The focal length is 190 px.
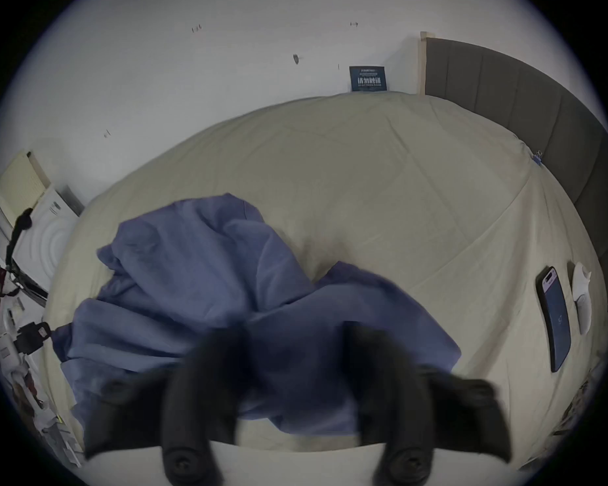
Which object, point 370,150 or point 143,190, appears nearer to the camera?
point 370,150

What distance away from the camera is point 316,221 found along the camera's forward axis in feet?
0.678

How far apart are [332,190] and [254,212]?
0.103 metres

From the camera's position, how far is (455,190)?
19.9 cm

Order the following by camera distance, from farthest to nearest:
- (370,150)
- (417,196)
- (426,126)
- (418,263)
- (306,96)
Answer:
(306,96) → (426,126) → (370,150) → (417,196) → (418,263)

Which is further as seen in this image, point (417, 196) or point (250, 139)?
point (250, 139)

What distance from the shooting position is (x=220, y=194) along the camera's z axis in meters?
0.272

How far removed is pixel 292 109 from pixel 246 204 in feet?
1.499

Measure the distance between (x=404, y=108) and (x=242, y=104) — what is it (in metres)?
0.623

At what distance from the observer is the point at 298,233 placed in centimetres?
20.1

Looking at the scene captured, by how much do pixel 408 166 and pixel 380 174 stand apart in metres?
0.055

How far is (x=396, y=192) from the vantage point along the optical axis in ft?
0.696

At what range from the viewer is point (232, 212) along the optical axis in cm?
25.1

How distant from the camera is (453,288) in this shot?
0.137 metres

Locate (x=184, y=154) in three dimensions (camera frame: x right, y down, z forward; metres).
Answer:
(-0.375, -0.280, 0.464)

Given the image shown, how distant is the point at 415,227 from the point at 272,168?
229 millimetres

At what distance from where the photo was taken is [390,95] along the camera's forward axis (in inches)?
20.56

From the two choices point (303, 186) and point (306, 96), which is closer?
point (303, 186)

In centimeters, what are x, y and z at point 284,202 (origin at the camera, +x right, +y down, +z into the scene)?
(-2.4, -5.2, 23.4)

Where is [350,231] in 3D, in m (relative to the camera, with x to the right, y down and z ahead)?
(0.049, -0.012, 0.191)

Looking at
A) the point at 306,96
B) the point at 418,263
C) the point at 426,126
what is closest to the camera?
the point at 418,263

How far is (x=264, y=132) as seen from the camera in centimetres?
40.4

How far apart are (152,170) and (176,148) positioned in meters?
0.150
